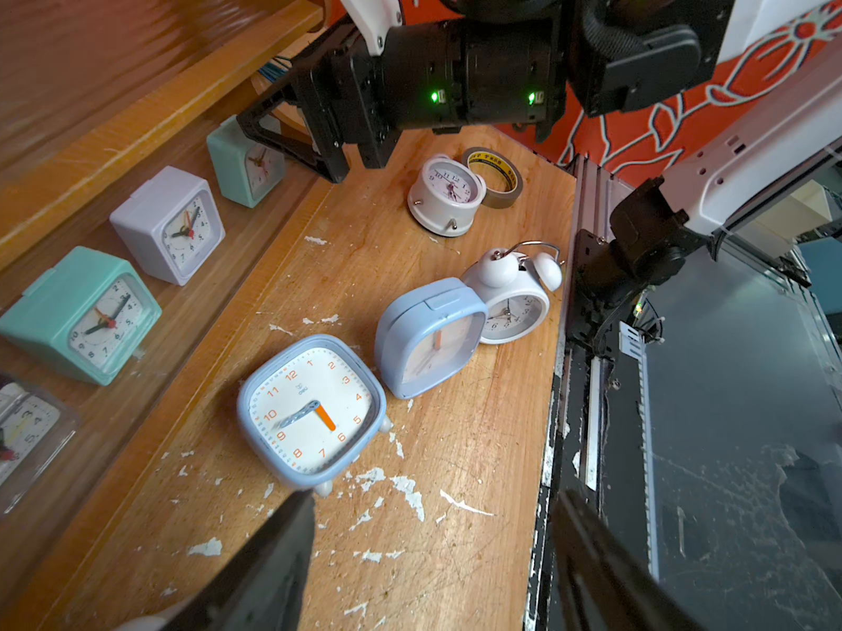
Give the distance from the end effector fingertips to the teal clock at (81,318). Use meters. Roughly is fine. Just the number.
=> 0.23
